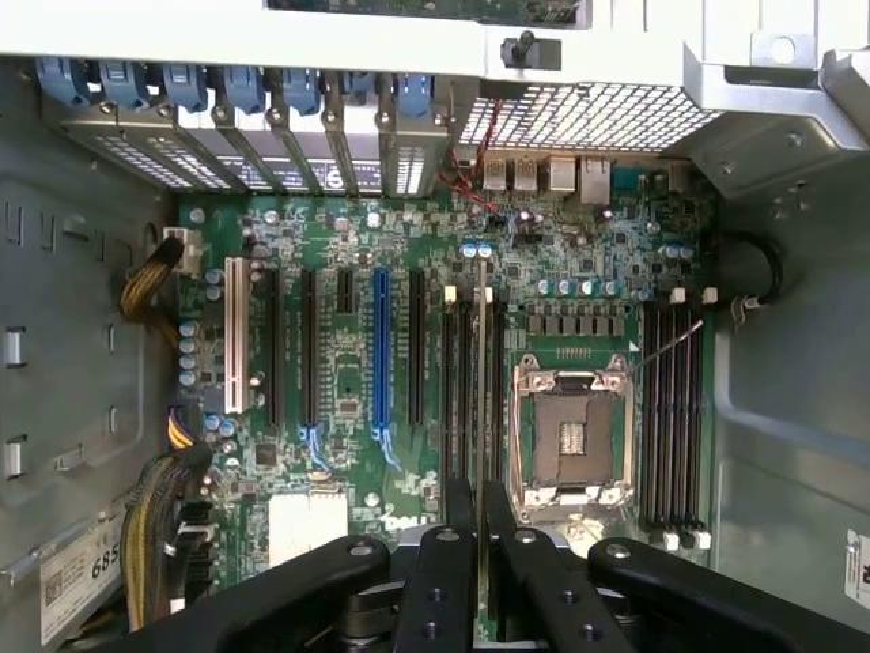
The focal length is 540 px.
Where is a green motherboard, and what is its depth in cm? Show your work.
Pixel: (333, 449)
Edges: (181, 393), (636, 364)
Size in pixels = √((636 − 181)² + (393 − 364)²) = 456 px
Actual size ≈ 27.0 cm
Distance = focal length × actual size / size in pixels = 540 × 27.0 / 456 = 32.0 cm
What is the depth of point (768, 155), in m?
0.230
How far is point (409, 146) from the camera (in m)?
0.219
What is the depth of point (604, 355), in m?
0.327
